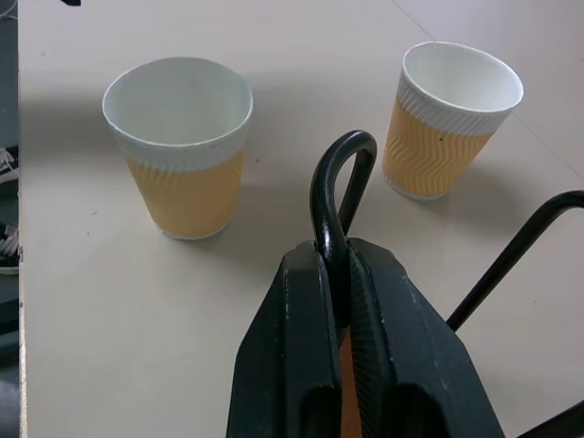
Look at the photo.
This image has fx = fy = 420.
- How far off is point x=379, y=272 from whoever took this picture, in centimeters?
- Close to 7.8 cm.
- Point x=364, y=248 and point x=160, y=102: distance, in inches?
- Around 7.4 in, point to point.
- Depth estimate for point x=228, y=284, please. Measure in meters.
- Estimated at 0.246 m.
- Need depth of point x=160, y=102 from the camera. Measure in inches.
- 9.2 in from the camera.
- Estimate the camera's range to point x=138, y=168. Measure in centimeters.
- Around 21.0 cm.
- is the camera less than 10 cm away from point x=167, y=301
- No.
